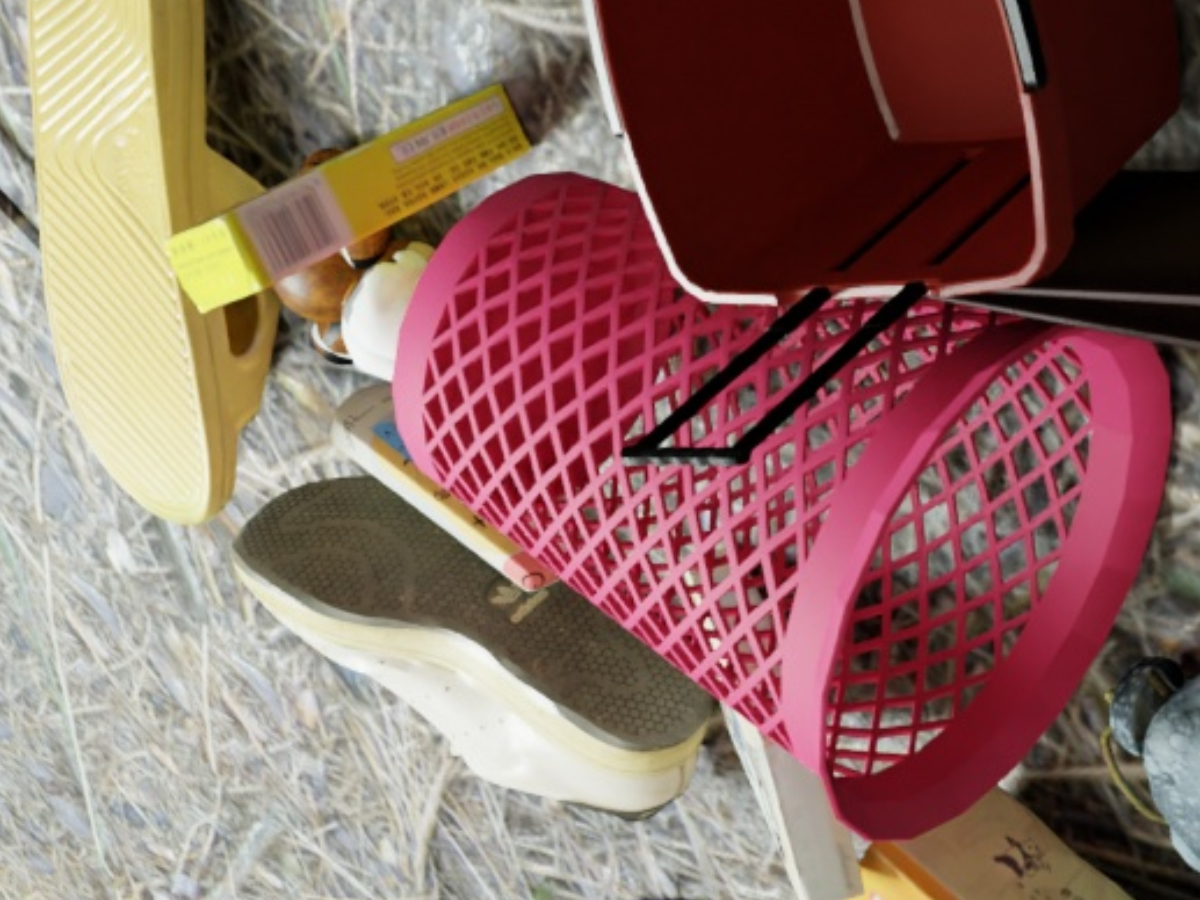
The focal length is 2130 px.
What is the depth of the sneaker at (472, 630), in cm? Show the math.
Edges: (280, 496), (678, 797)
True size across the line of sight ≈ 22.7 cm
Apparent size = √((678 - 280)² + (797 - 496)²) = 499 px
Distance from the camera = focal length · true size / apparent size = 2130 · 22.7 / 499 = 96.9 cm
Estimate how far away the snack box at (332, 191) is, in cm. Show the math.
Edges: (178, 283), (517, 118)
True size across the line of sight ≈ 13.8 cm
Apparent size = √((517 - 178)² + (283 - 118)²) = 377 px
Distance from the camera = focal length · true size / apparent size = 2130 · 13.8 / 377 = 78.0 cm
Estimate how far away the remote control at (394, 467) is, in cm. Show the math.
Edges: (354, 392), (528, 591)
True size across the line of sight ≈ 11.6 cm
Apparent size = √((528 - 354)² + (591 - 392)²) = 264 px
Distance from the camera = focal length · true size / apparent size = 2130 · 11.6 / 264 = 93.6 cm
